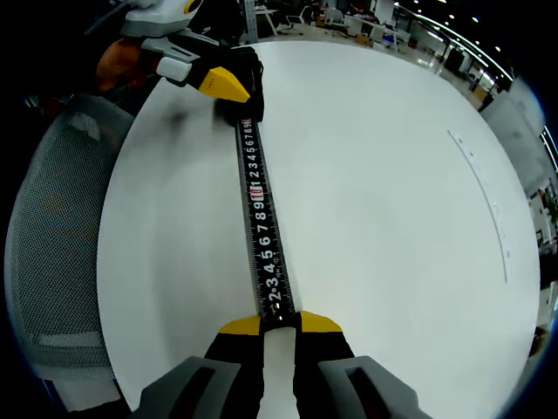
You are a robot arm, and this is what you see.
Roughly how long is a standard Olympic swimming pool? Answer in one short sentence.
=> An Olympic swimming pool is 50 metres long.
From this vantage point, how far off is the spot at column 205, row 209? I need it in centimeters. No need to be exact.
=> 15 cm
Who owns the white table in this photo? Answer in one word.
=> Unknown
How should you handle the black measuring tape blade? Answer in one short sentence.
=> Grip its end gently and keep it straight so the thin blade doesn't kink or snap back.
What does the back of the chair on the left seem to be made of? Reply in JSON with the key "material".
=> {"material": "mesh fabric"}
